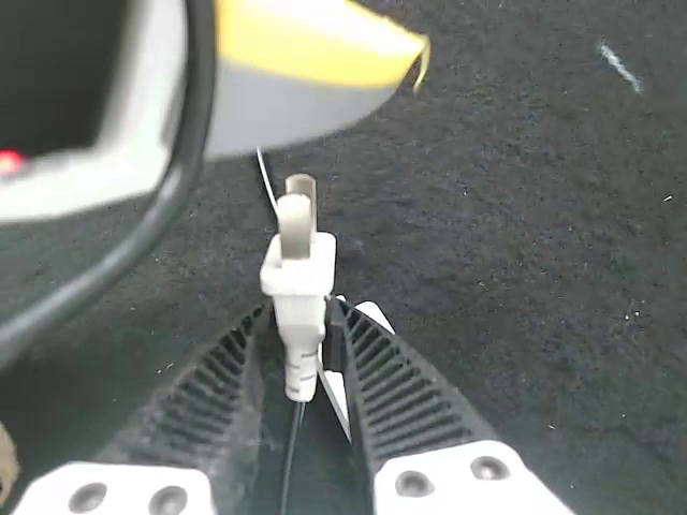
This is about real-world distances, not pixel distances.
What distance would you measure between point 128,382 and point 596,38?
0.286m

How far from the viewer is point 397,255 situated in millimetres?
208

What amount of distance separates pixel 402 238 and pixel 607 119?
13.1 centimetres

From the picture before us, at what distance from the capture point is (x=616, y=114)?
251 mm

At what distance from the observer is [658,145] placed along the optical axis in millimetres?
249

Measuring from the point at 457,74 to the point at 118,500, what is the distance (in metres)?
0.232

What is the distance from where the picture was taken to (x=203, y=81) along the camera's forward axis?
0.061 metres

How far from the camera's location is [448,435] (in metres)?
0.084

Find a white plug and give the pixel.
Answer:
[298, 263]

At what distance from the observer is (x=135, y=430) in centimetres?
8.4

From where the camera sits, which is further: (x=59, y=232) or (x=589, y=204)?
(x=589, y=204)

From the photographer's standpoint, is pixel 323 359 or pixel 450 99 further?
pixel 450 99

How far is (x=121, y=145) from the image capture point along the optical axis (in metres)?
0.063

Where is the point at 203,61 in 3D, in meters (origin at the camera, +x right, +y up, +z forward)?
(-0.016, 0.023, 0.060)

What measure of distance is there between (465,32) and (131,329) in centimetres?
21.4

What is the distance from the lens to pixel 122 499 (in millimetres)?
70

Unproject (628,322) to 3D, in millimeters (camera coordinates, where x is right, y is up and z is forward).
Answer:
(127, -32, 214)

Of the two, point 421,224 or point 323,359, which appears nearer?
point 323,359
